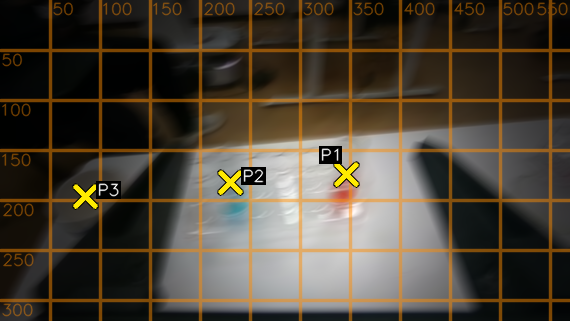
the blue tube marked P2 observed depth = 0.334 m
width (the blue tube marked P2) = 0.028 m
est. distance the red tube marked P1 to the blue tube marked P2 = 0.141 m
